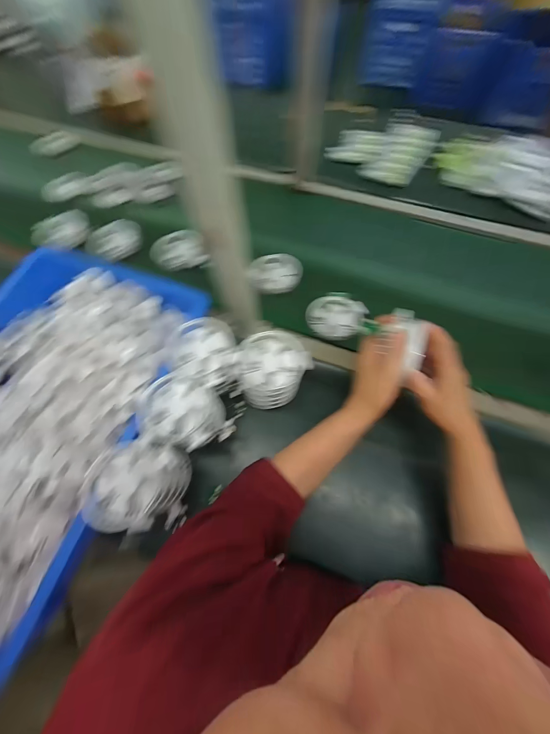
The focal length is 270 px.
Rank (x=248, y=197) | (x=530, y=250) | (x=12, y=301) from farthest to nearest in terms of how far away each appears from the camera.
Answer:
1. (x=530, y=250)
2. (x=248, y=197)
3. (x=12, y=301)

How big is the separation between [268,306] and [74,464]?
58.1 cm

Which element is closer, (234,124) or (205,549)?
(205,549)

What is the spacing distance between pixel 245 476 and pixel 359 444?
21.1 cm

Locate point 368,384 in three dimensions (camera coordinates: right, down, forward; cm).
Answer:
(12.3, 2.3, 35.8)

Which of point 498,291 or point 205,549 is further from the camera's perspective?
point 498,291

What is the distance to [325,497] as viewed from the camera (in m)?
0.44

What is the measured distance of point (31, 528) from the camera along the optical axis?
1.162ft

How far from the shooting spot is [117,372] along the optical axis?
43.1cm

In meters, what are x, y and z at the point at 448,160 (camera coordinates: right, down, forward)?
(0.452, -0.536, 0.707)

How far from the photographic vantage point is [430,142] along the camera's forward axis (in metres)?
0.72

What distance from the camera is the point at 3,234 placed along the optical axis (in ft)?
4.57

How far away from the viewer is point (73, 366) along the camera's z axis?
1.404 ft

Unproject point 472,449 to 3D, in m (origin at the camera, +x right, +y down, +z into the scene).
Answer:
(0.250, 0.104, 0.344)

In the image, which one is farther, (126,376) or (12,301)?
(12,301)

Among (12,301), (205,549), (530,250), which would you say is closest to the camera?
(205,549)

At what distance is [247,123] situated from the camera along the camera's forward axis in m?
1.00

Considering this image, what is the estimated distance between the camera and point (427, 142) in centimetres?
72.5

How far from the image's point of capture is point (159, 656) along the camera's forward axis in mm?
150

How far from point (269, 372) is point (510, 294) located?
4.079ft

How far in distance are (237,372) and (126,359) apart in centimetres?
18.7

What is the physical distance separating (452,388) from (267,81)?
2.35m

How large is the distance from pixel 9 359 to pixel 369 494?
26.20 inches
